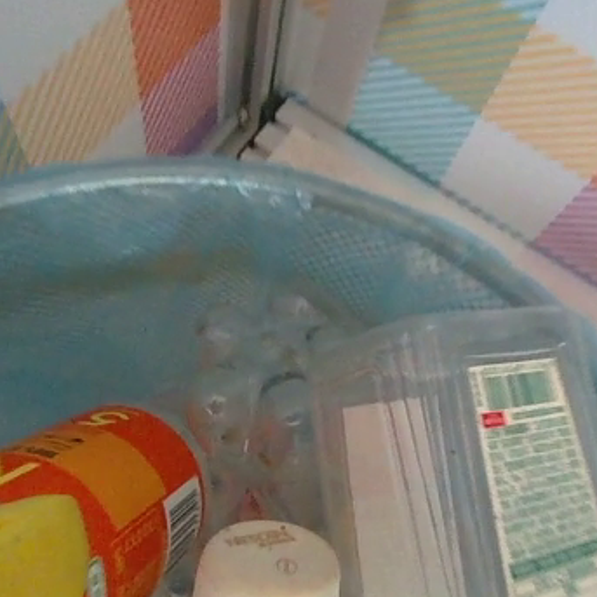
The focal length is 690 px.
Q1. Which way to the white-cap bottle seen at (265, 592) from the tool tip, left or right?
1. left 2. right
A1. 1. left

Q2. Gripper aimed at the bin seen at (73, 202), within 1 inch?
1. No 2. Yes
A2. 1. No

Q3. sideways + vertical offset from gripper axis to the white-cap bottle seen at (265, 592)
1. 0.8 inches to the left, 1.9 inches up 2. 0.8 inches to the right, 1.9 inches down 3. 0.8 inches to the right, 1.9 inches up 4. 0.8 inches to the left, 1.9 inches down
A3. 4. 0.8 inches to the left, 1.9 inches down

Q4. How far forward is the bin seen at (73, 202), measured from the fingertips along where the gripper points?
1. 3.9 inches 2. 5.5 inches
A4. 1. 3.9 inches

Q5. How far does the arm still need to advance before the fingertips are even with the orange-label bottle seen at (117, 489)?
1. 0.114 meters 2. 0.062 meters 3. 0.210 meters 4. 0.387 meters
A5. 2. 0.062 meters

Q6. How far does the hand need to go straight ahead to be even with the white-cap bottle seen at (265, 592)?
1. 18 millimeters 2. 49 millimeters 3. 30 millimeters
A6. 3. 30 millimeters

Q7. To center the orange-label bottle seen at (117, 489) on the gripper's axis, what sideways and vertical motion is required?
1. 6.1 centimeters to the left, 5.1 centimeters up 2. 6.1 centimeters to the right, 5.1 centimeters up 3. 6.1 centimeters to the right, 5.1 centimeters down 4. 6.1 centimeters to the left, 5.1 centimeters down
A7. 4. 6.1 centimeters to the left, 5.1 centimeters down

